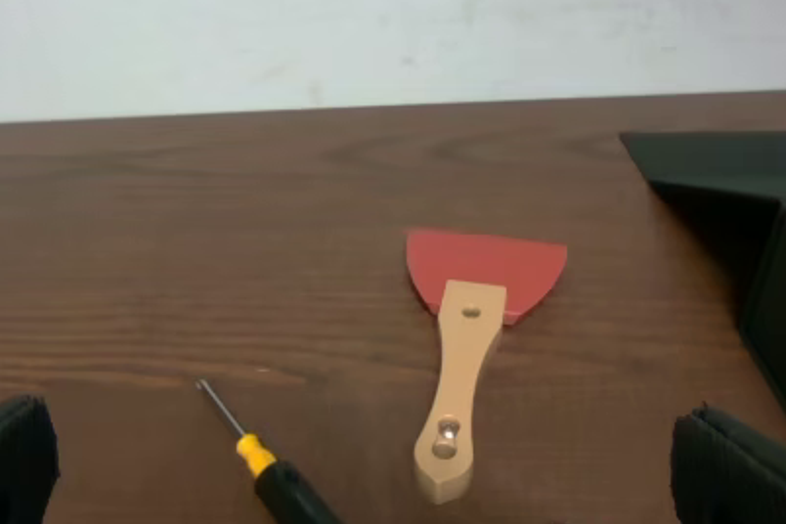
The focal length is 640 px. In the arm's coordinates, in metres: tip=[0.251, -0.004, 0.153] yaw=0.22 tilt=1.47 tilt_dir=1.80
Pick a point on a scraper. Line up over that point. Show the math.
Scraper: pixel (472, 339)
Going straight down, the gripper lands: below the picture
Gap right in the picture ≈ 0.046 m
Gap up in the picture ≈ 0.176 m
Picture right, in the arm's axes = (cos(yaw), sin(yaw)) = (cos(0.22), sin(0.22)) = (0.976, 0.218)
Picture up, in the arm's axes = (-sin(yaw), cos(yaw)) = (-0.218, 0.976)
Move = gap right × picture right + gap up × picture up = 0.046 × (0.976, 0.218) + 0.176 × (-0.218, 0.976) = (0.007, 0.182) m
Target = tip + move = (0.251, -0.004) + (0.007, 0.182) = (0.258, 0.178) m
Distance to move = √(0.007² + 0.182²) = 0.182 m
Lined up before the move (within 0.02 m)? 0.182 ≥ 0.02, so no
